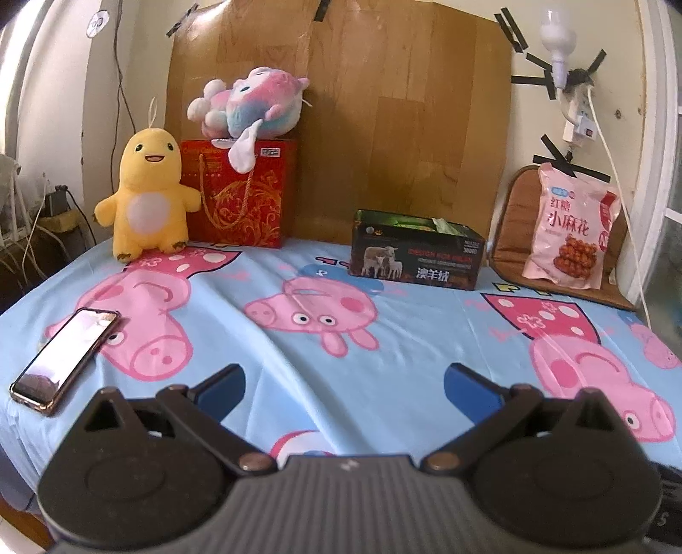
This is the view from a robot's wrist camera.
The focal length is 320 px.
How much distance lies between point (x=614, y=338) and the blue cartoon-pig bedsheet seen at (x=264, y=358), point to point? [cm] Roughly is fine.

The actual distance between point (x=614, y=338) and the blue cartoon-pig bedsheet seen at (x=264, y=358) is close to 51cm.

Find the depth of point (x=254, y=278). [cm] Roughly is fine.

The distance from the camera to point (x=254, y=278) is 43cm.

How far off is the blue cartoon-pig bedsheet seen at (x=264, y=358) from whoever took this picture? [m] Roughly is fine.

Seen from the camera, the blue cartoon-pig bedsheet seen at (x=264, y=358) lies at a depth of 0.28m.

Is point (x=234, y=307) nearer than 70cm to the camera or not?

Yes.

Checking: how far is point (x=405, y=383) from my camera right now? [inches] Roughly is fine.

Seen from the camera, point (x=405, y=383) lies at a depth of 11in.

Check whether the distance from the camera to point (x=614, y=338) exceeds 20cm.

Yes.

